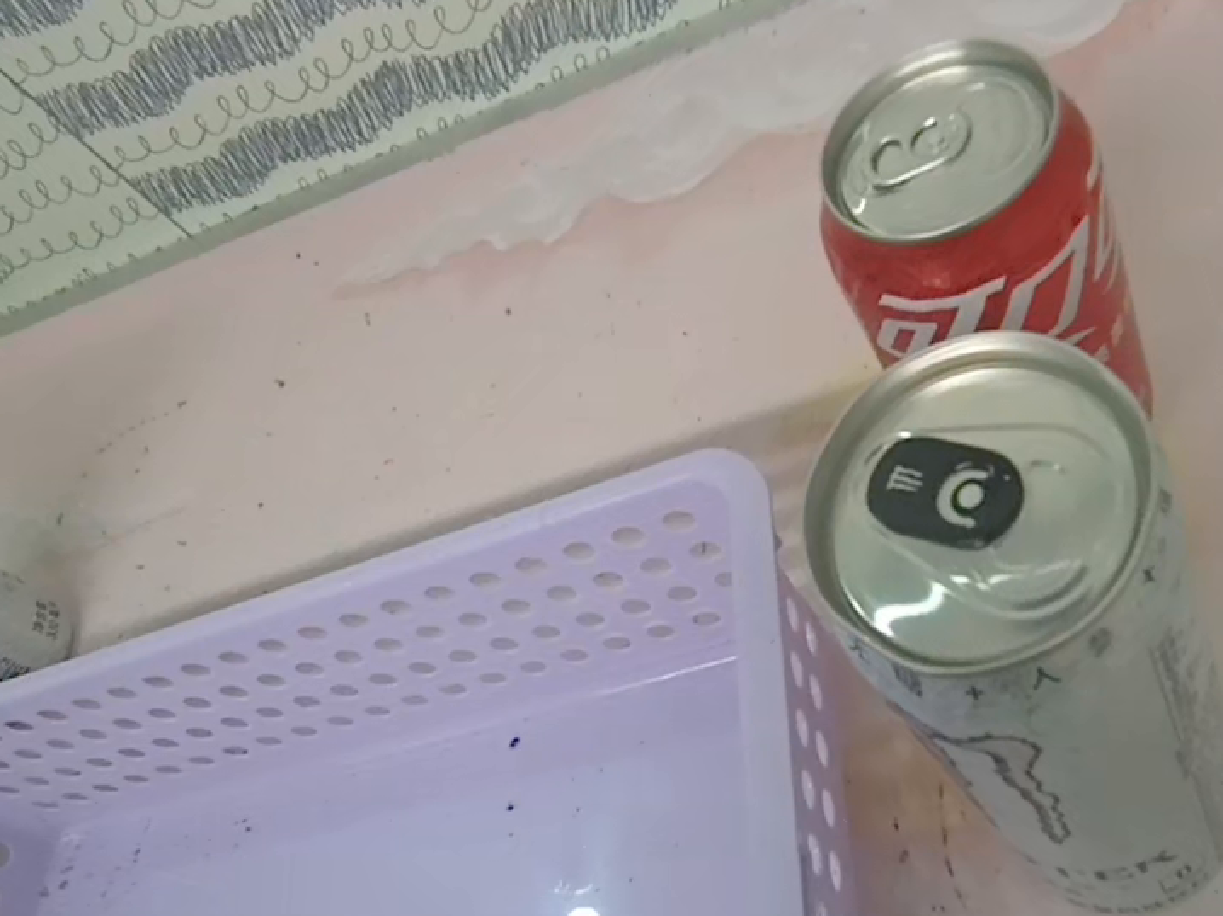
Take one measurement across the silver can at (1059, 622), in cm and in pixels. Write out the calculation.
Physical span ≈ 4.9 cm
Edge pixels: (863, 669), (1191, 591)
Span in the image = sqrt((1191 - 863)^2 + (669 - 591)^2) = 337 px
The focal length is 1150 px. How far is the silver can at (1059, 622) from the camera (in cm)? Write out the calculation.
Depth = focal length * physical span / span in the image = 1150 * 4.9 / 337 = 16.7 cm
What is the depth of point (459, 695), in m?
0.361
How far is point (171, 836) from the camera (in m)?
0.409
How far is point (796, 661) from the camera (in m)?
0.274
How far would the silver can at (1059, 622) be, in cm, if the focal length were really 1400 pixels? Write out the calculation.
Depth = focal length * physical span / span in the image = 1400 * 4.9 / 337 = 20.4 cm
